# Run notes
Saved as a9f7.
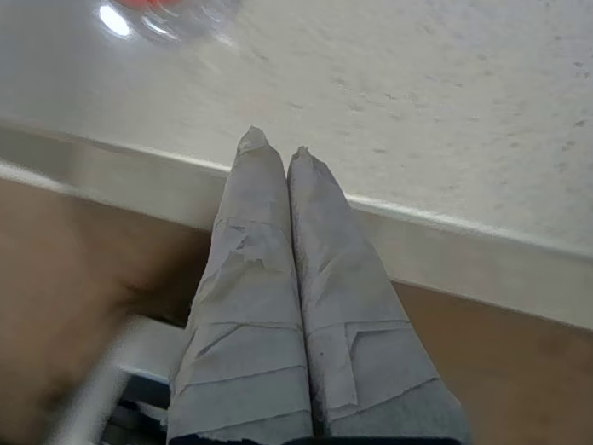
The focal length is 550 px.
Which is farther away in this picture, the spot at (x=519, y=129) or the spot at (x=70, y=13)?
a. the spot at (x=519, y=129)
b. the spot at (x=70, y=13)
b
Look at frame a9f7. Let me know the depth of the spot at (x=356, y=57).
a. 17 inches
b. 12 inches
b
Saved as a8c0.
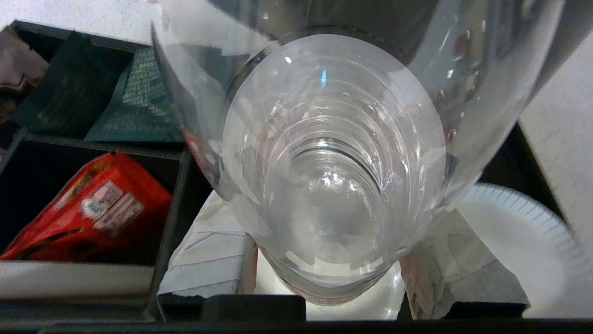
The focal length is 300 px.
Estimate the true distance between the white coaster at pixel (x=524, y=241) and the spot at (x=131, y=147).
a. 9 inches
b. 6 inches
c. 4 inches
a
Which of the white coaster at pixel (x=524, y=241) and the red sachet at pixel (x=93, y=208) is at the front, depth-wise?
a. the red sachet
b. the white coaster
a
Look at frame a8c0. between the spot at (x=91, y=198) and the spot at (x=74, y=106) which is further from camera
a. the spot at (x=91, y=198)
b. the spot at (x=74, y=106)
b
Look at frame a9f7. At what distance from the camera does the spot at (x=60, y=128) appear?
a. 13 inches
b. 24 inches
a
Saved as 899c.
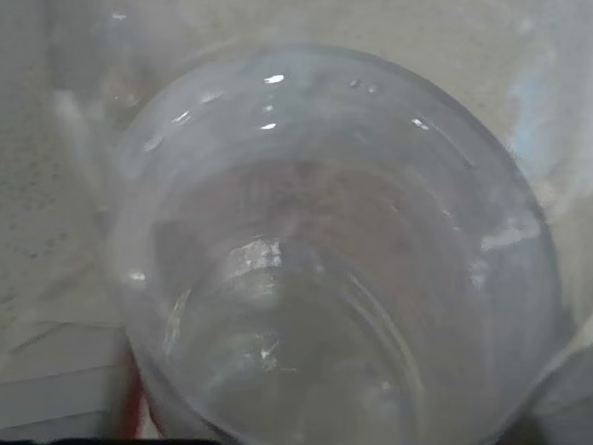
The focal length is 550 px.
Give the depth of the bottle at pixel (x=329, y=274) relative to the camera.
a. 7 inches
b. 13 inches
a
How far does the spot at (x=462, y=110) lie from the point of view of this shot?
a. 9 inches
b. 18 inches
a
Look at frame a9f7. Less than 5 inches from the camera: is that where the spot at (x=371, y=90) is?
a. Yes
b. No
b
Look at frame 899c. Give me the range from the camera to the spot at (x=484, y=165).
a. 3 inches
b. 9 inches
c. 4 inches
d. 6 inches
b
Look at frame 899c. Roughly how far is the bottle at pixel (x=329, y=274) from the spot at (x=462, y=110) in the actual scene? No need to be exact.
4 inches
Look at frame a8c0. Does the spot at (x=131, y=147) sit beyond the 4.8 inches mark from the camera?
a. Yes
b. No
a
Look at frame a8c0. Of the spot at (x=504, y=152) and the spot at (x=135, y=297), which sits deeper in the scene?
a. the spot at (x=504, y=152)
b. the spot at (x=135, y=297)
a
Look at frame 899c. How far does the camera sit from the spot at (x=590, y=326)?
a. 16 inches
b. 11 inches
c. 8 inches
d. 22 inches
c
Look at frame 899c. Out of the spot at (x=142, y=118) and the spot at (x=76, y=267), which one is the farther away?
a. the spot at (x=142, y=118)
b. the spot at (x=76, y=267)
a
